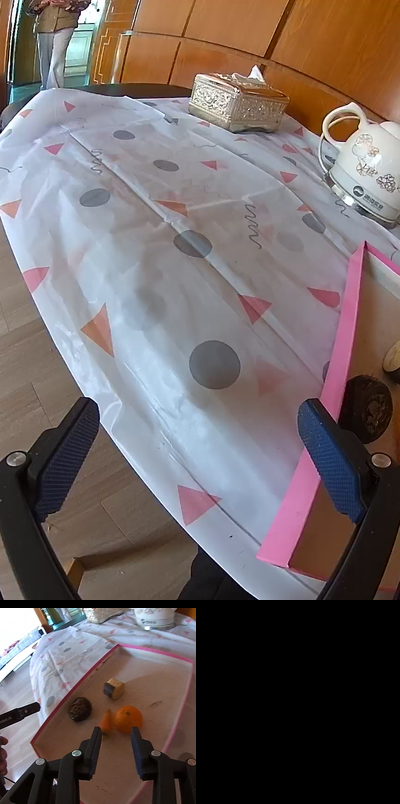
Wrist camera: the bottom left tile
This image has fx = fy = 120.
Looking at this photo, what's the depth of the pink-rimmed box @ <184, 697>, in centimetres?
Approximately 16.2 cm
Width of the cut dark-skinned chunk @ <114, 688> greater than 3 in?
No
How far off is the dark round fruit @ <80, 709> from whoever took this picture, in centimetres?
Approximately 19.8 cm
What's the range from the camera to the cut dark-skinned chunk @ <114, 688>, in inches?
Approximately 7.7 in
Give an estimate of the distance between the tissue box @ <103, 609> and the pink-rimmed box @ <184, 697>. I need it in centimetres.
Approximately 54.2 cm
